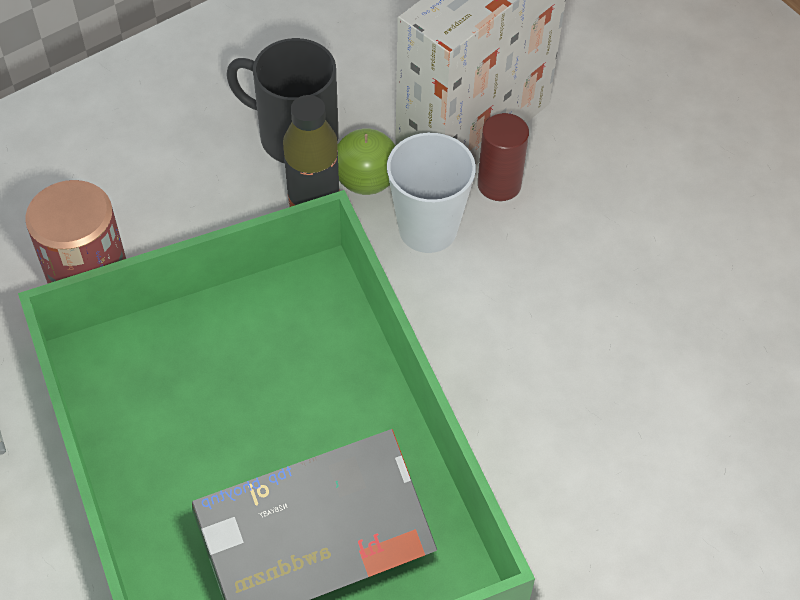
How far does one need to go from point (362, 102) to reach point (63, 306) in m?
0.38

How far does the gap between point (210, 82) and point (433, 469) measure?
1.619 ft

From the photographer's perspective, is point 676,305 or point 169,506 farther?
point 676,305

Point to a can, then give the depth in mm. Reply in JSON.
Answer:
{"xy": [73, 229], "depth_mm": 1151}

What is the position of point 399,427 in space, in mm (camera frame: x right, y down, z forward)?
(0, 111, 1172)

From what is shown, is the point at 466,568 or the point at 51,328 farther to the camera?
the point at 51,328

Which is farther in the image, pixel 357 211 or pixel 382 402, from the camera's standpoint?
pixel 357 211

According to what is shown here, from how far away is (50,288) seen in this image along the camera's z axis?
1160 millimetres

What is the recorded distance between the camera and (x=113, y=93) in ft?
4.53

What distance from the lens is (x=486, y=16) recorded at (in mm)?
1173

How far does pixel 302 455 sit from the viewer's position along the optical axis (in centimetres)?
115.6

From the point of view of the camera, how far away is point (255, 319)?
123.0cm

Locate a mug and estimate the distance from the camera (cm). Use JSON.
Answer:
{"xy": [290, 79], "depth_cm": 133.7}

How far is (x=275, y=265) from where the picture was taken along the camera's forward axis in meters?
1.26

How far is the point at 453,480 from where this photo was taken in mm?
1144

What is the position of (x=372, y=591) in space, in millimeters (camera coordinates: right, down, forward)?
(-22, 236, 1091)

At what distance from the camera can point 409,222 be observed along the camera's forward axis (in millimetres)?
1236

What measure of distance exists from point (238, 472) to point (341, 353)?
0.477 ft

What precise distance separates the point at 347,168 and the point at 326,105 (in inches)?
2.51
